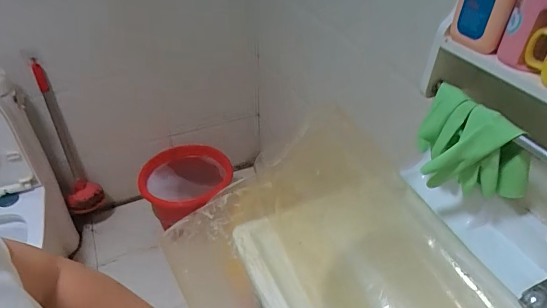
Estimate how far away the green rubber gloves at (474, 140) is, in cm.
62.9
